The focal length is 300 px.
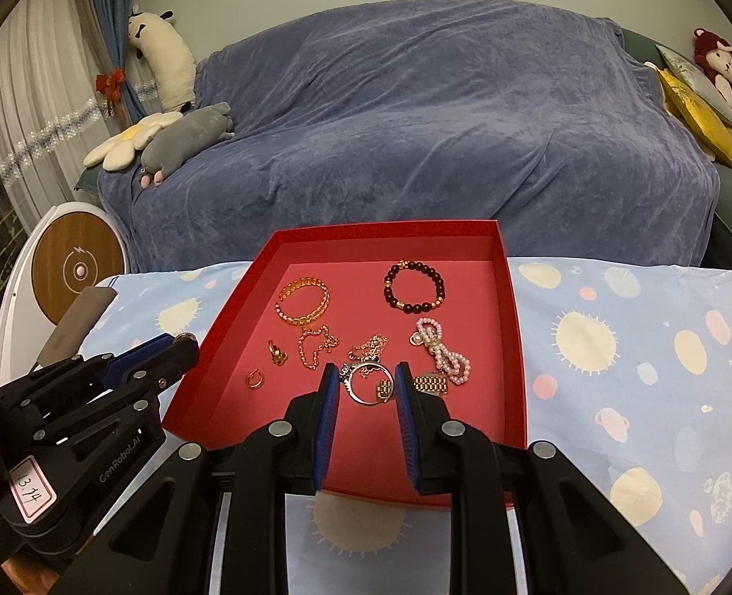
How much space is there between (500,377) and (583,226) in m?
0.620

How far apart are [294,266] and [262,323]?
0.283 feet

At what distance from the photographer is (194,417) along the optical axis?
8.08 inches

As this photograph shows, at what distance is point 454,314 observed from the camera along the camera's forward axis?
257 mm

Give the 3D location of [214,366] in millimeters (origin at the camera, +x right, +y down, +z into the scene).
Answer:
(-131, 60, 234)

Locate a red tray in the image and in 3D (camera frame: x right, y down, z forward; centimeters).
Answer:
(511, 319), at (10.2, 1.6, 19.6)

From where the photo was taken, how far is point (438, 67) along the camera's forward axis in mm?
777

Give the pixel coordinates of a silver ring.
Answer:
(366, 389)

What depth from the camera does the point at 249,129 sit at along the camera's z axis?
1.026 metres

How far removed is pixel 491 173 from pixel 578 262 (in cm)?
40.8

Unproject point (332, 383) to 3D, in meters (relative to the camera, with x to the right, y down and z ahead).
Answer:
(-0.012, 0.031, 0.106)

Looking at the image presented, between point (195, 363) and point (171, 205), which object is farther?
point (171, 205)

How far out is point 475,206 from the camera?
64.5cm

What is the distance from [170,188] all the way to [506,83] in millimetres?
1188

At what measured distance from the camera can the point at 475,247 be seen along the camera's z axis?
285 millimetres

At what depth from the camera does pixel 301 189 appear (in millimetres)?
726

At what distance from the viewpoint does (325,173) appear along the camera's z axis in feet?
2.277

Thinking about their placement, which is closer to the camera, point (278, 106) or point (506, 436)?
point (506, 436)

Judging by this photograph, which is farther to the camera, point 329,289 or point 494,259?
point 329,289
